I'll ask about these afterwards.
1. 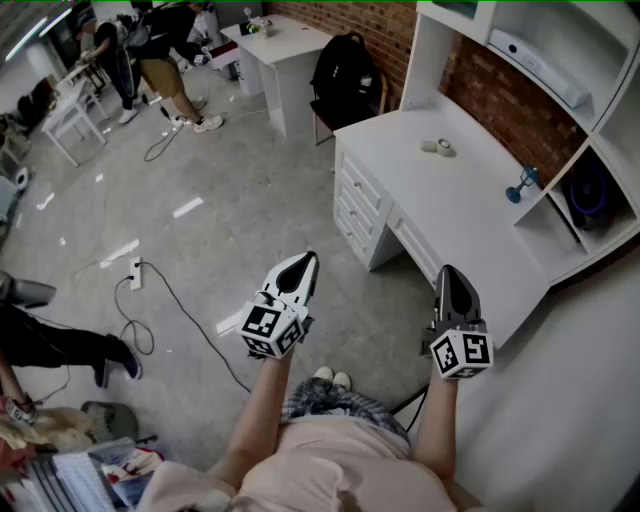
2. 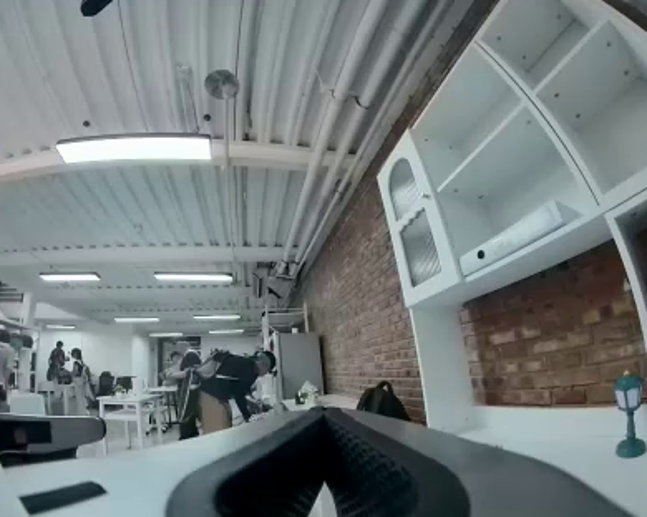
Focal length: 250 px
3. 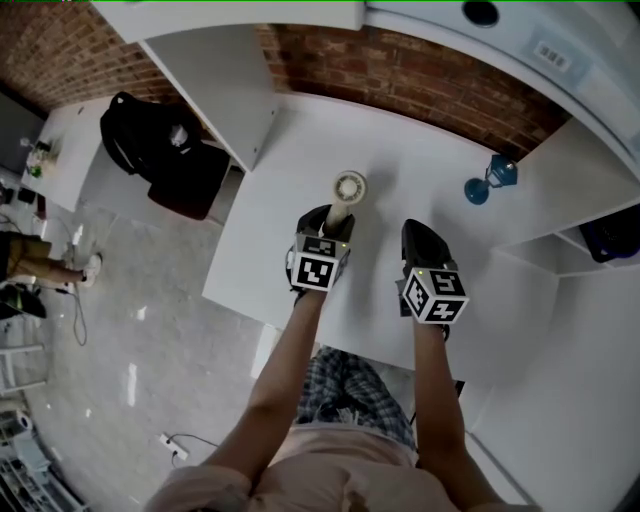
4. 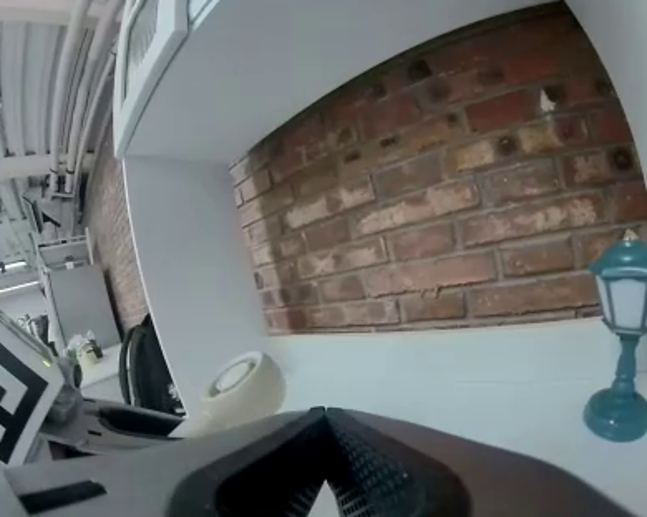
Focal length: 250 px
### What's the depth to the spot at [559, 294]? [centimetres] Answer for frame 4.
31 cm

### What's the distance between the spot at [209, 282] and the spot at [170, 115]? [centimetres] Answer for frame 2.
315 cm

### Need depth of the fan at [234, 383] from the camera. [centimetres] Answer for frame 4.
19 cm

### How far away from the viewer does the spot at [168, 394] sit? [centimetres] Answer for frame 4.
70 cm

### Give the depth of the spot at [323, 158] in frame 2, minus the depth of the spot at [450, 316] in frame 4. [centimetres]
150 cm

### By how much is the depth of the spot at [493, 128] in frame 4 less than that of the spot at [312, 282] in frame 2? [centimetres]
345 cm

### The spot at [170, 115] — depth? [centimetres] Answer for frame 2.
177 cm

